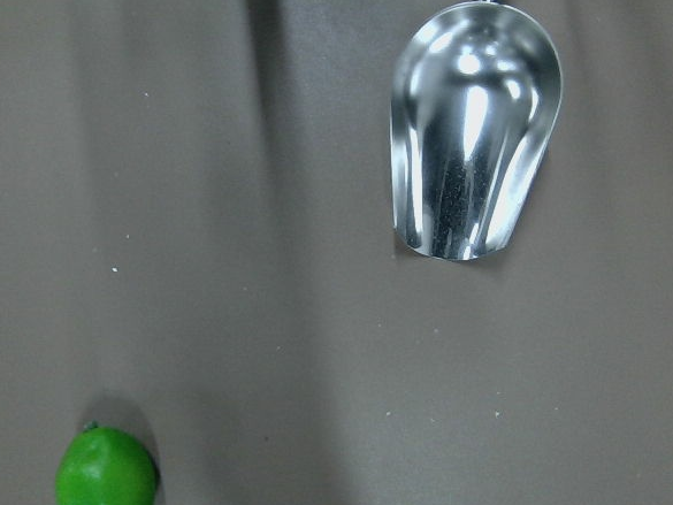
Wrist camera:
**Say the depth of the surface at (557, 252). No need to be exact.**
approximately 13in

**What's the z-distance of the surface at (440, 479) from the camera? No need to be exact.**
approximately 13in

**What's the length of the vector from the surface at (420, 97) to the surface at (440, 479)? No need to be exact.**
approximately 9in

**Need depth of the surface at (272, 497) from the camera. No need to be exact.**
approximately 13in

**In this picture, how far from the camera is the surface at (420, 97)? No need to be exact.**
approximately 13in

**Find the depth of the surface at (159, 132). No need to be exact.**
approximately 14in

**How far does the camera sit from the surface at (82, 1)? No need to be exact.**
approximately 14in

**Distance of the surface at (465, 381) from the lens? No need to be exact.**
approximately 13in

